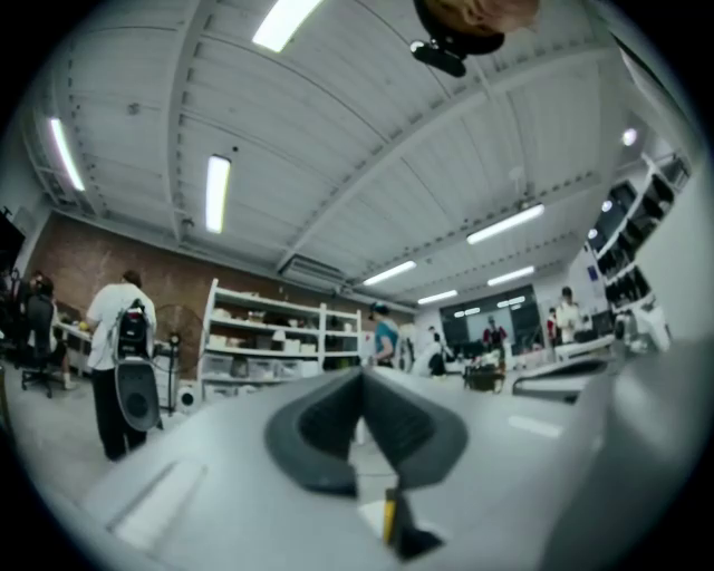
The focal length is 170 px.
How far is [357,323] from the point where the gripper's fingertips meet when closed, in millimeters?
3701

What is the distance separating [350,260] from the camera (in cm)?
343.9

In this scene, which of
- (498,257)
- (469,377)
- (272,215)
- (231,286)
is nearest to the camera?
(469,377)

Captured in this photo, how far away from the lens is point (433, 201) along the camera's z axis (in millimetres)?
1959

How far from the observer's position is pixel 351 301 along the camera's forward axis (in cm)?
452.8

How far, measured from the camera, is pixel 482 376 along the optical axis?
64.94 inches

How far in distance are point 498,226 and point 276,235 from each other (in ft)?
10.958

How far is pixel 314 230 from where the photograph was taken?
7.182 ft

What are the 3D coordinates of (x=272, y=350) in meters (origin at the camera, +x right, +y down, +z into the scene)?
(-1.378, 1.038, 2.440)

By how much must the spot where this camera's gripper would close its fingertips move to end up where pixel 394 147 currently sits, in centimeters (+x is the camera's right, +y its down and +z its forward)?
(30.7, -126.6, 108.7)

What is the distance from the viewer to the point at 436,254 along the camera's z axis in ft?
10.518

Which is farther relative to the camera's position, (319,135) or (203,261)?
(203,261)

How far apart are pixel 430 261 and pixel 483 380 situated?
250.7 cm

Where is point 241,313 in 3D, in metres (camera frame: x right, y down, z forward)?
(-2.051, 0.481, 2.585)

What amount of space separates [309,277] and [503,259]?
14.715 feet

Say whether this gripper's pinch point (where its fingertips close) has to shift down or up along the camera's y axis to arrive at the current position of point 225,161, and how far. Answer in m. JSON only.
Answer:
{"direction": "up", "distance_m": 1.119}

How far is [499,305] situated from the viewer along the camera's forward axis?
4.568 m

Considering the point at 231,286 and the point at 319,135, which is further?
the point at 231,286

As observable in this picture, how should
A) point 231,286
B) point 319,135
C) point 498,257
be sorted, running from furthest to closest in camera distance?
point 498,257
point 231,286
point 319,135

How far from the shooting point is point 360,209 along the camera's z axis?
84.26 inches

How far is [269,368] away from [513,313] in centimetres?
660.5

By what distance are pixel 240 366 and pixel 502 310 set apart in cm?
686.9

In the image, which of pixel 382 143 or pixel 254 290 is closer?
pixel 382 143

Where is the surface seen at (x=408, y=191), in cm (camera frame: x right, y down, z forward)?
(61.9, -116.8, 184.1)

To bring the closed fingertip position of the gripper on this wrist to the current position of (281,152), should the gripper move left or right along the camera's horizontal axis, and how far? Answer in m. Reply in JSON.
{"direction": "left", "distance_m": 0.772}

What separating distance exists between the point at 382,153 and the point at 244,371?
317.8cm

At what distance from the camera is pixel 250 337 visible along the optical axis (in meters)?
2.534
